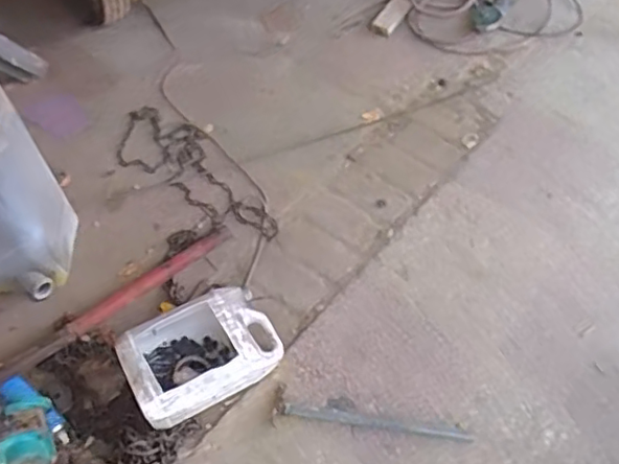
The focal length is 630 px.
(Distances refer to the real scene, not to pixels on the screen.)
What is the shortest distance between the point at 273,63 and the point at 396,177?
629 millimetres

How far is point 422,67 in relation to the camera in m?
2.08

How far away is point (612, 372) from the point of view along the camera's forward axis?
1.46 metres

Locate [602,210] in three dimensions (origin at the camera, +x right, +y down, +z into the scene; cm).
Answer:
(80.4, -5.9, 172.9)

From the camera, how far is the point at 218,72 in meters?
2.13

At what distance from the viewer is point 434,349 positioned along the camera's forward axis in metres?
1.52

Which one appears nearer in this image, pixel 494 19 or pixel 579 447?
pixel 579 447

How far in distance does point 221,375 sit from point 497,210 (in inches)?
34.69

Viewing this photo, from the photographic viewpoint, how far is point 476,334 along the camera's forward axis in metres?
1.52

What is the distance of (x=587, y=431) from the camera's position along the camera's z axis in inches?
54.87

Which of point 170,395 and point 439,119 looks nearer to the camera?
point 170,395

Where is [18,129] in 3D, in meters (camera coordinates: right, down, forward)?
(-0.674, -0.238, 1.459)

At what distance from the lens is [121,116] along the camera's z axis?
2056 mm

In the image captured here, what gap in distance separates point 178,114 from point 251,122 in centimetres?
25.5

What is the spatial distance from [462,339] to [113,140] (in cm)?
121.4

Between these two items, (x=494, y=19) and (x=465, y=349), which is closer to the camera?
(x=465, y=349)

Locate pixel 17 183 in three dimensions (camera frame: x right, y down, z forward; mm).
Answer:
(-683, -114, 1473)

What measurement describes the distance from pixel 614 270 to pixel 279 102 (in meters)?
1.11

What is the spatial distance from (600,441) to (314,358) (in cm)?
66.1

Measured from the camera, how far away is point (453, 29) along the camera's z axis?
216.2 centimetres

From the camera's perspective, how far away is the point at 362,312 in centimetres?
159.8

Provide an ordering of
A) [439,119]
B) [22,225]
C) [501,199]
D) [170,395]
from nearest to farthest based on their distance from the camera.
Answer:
[170,395]
[22,225]
[501,199]
[439,119]

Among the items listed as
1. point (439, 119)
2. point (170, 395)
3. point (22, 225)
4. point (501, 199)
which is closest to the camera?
point (170, 395)
